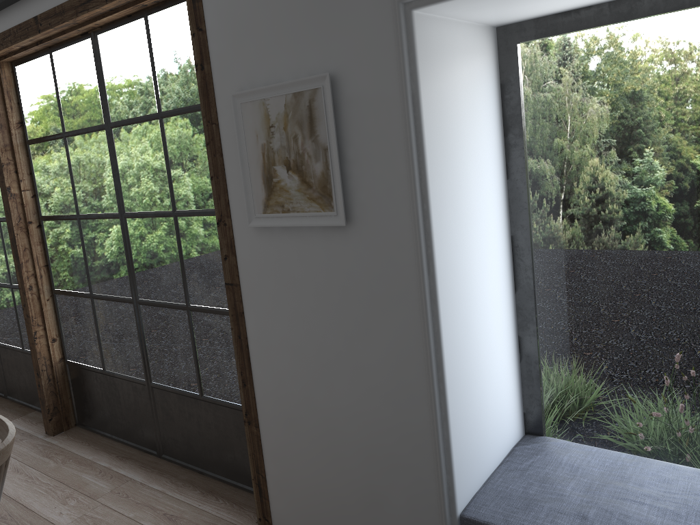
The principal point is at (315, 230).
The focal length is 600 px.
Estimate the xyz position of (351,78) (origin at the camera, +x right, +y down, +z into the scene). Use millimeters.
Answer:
(108, -454, 1807)

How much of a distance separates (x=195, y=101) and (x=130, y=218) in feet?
2.49

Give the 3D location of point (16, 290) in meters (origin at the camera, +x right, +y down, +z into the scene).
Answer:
(-1.89, 0.39, 3.83)

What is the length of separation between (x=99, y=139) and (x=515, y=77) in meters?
1.95

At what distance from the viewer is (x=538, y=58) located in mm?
2034

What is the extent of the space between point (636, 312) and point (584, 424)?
47cm

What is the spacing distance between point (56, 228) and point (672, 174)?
117 inches

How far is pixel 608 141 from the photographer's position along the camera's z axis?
1946mm

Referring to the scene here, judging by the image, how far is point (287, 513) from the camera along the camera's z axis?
2.34 m

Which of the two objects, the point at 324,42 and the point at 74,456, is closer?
the point at 324,42

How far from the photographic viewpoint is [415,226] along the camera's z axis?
5.75 feet

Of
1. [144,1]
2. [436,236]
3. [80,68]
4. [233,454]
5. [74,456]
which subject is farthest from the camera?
[74,456]

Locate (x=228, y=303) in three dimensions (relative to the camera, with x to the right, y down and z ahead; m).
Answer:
(-0.33, 0.29, 2.34)

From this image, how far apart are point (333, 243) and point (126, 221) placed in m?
1.38

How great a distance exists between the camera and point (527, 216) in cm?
214

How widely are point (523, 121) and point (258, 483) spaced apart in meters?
1.72

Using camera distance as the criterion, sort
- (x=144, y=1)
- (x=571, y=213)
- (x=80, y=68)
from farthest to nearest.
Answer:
(x=80, y=68) → (x=144, y=1) → (x=571, y=213)

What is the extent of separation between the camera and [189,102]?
250 centimetres

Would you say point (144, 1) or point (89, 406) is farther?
point (89, 406)

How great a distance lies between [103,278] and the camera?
10.4ft

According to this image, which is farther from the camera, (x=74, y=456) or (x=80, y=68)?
(x=74, y=456)

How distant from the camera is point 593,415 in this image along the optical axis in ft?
7.00

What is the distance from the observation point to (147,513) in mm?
2642
